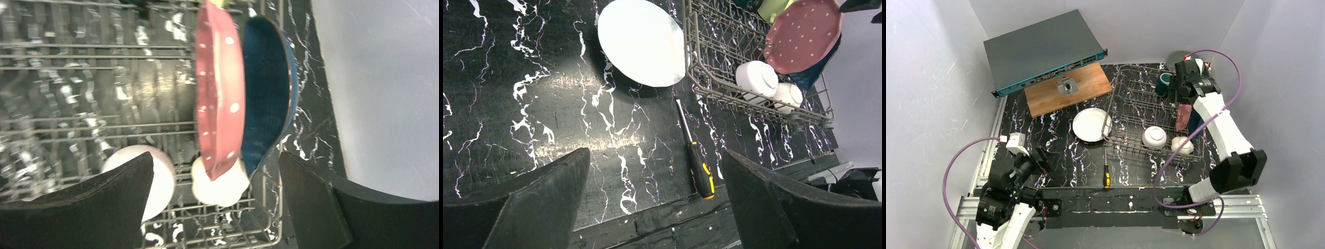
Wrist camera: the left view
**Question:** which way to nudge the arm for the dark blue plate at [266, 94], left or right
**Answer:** right

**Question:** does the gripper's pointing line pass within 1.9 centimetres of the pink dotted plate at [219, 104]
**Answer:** yes

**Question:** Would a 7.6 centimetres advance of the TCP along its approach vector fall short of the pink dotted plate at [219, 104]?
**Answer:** no

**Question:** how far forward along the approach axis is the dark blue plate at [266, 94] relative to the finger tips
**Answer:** 11.9 centimetres

